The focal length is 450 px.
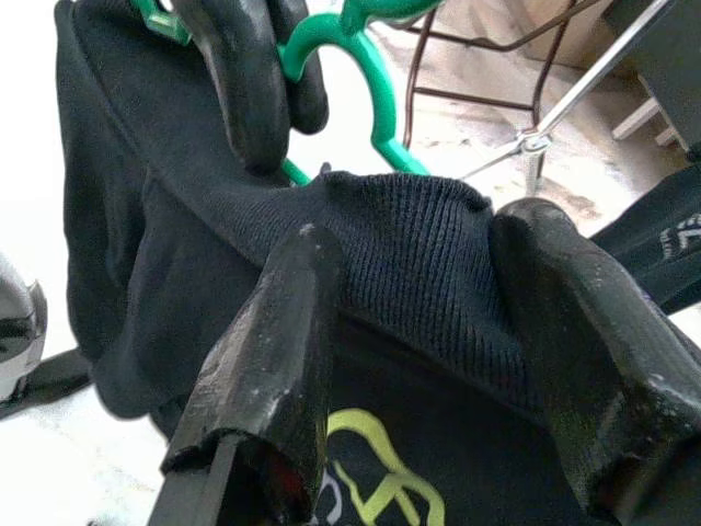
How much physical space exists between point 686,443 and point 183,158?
0.158 metres

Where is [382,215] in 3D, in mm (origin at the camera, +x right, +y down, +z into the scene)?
(8, -9, 99)

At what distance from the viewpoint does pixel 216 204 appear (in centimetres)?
13.6

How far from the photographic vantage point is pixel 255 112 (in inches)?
4.76

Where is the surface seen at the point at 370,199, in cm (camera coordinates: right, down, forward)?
(0.5, -1.3, 10.1)

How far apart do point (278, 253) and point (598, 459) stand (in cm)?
6.1

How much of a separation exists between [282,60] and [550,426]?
0.112m

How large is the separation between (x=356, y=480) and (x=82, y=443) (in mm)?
702

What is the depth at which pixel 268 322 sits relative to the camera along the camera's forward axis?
0.210ft

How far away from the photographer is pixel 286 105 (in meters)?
0.127

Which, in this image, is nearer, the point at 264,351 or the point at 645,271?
the point at 264,351

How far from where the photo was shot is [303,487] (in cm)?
5.9

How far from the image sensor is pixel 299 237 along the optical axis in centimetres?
9.0

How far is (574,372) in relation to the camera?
6.6 centimetres

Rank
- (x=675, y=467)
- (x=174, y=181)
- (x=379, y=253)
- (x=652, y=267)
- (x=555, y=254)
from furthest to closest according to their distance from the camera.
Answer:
(x=652, y=267), (x=174, y=181), (x=379, y=253), (x=555, y=254), (x=675, y=467)

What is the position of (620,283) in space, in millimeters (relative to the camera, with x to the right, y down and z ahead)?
(41, 4, 66)

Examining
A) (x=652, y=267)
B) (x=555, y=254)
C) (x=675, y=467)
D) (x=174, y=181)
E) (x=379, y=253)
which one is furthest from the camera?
(x=652, y=267)

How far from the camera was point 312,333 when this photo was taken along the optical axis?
0.213 ft

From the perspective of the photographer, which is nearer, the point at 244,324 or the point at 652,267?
the point at 244,324

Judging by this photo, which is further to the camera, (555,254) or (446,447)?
(446,447)

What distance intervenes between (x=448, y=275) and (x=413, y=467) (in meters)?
0.052

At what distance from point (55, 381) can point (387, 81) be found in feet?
2.449

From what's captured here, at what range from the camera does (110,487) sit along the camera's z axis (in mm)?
641
